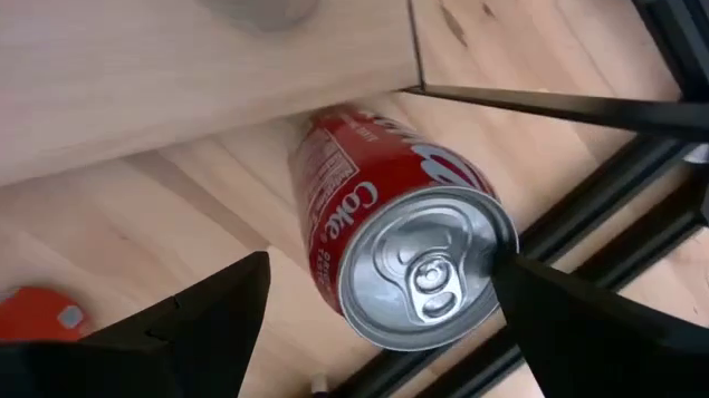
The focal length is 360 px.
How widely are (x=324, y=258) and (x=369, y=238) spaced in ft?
0.057

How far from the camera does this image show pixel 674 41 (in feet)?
0.657

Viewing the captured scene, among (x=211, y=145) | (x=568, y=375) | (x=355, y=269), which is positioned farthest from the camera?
(x=211, y=145)

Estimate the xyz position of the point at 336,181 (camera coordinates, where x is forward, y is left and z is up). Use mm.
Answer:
(114, 6, 6)

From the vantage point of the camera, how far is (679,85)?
0.705 feet

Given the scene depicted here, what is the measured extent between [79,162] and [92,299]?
0.106 metres

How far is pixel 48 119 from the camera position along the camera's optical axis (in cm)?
15.3

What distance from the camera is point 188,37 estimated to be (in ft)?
0.486

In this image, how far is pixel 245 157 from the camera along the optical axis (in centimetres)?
20.3

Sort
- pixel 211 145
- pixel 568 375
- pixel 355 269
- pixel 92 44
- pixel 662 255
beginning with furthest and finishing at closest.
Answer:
1. pixel 662 255
2. pixel 211 145
3. pixel 92 44
4. pixel 355 269
5. pixel 568 375

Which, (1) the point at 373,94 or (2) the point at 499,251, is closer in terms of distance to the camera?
(2) the point at 499,251

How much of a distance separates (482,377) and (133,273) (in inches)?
9.26

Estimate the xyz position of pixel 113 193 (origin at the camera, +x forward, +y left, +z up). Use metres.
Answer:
(0.202, 0.136, 0.003)

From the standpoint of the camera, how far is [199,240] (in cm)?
21.5

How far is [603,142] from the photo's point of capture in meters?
0.223

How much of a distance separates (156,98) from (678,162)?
0.283 meters

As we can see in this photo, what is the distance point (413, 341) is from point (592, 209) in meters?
0.172

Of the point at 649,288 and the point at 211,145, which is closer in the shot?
the point at 211,145

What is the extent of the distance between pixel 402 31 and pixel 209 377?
0.475 feet

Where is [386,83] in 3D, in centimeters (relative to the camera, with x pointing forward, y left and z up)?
(16.1, -1.4, 5.1)

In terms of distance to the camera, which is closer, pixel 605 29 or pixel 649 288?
pixel 605 29

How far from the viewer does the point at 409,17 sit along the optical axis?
0.509ft

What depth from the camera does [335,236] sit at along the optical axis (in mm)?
102
